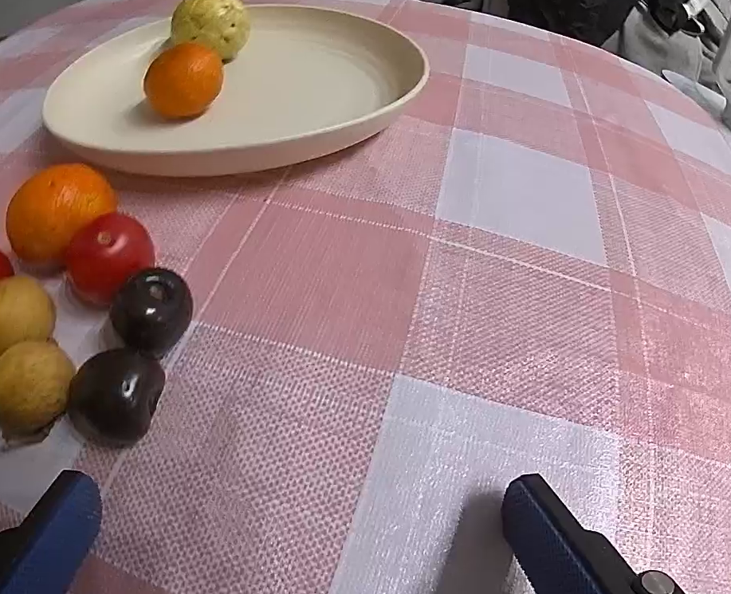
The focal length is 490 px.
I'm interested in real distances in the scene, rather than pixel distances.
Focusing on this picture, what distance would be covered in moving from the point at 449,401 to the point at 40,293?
4.95 inches

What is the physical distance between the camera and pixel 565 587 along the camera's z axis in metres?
0.076

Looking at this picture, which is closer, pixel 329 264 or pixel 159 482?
pixel 159 482

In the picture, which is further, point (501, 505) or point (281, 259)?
point (281, 259)

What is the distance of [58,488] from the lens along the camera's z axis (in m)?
0.085

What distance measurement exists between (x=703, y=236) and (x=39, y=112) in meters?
0.386

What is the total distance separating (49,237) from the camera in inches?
5.17

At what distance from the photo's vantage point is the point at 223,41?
247 millimetres

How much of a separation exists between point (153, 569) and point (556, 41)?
18.52 inches

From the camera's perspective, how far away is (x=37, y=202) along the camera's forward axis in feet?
0.427

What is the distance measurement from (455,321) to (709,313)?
0.400ft

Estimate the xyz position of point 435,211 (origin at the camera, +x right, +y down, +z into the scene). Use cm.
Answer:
(2.8, -3.4, 19.0)

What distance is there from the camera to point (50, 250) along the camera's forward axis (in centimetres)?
13.4

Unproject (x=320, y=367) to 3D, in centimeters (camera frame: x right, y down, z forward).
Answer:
(-1.3, 2.0, 13.9)

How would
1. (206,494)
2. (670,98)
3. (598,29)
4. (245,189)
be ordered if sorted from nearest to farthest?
(206,494), (245,189), (670,98), (598,29)

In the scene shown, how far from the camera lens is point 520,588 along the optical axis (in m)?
0.101

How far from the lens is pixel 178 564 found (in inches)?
3.84

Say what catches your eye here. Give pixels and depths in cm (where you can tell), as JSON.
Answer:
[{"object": "plate", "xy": [319, 129]}, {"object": "guava", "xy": [211, 23], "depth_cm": 23.7}]
